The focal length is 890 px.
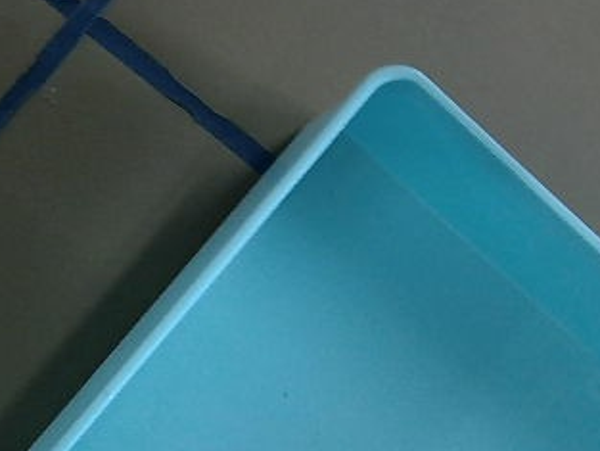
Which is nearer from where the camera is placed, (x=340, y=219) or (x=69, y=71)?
(x=69, y=71)

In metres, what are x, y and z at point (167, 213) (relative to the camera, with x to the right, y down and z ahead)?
(-0.057, -0.005, 0.383)

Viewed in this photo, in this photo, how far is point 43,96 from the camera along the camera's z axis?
0.368 meters

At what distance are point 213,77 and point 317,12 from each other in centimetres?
5.5

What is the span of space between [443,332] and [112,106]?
179mm

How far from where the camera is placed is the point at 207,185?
0.386m

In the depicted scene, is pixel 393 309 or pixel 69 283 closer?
pixel 69 283

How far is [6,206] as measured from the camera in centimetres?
36.8

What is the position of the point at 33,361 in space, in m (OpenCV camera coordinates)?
(-0.114, 0.059, 0.374)

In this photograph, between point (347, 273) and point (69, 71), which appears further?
point (347, 273)

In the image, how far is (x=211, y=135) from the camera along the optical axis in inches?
15.15

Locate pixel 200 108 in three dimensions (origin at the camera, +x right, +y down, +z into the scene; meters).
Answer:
(-0.043, -0.051, 0.382)

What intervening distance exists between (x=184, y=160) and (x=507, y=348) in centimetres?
16.8

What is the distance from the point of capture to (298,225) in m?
0.393

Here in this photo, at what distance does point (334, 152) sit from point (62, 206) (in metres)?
0.121

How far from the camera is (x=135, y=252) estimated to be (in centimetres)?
38.0

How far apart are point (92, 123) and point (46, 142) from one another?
0.070 ft

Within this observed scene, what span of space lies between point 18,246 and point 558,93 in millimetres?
252

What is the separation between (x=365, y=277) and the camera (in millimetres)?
402

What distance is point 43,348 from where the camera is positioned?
0.374 meters

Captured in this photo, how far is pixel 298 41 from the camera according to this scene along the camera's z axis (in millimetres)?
391
